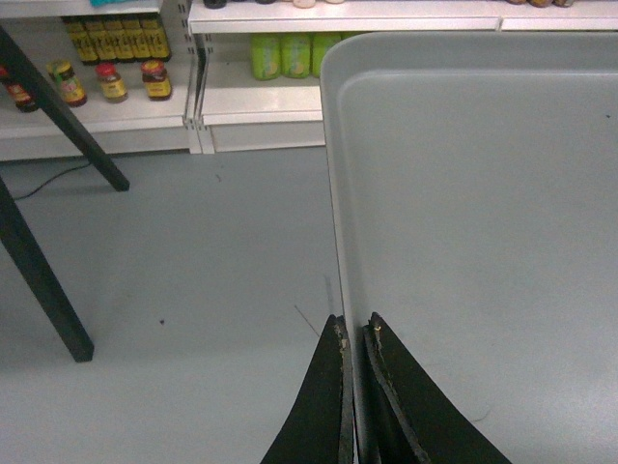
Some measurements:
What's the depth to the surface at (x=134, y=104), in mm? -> 1233 mm, roughly.
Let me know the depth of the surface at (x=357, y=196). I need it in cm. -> The camera is 13.7 cm from the surface at (x=357, y=196).
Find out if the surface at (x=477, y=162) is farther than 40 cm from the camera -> nope
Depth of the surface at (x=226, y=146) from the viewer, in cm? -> The camera is 135.5 cm from the surface at (x=226, y=146).
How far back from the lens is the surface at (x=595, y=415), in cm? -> Roughly 9.6 cm from the viewpoint.
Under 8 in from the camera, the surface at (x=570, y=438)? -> yep
